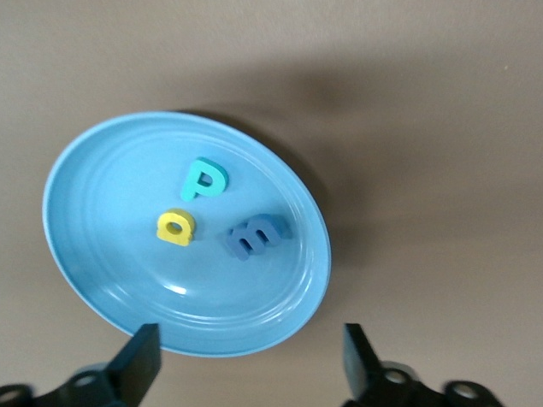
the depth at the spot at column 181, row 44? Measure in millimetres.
about 190mm
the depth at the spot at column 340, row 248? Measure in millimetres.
about 239mm
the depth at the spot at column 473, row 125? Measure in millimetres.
about 192mm
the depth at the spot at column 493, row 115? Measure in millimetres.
about 188mm
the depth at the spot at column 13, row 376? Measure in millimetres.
about 357mm
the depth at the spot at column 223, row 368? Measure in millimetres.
about 313mm
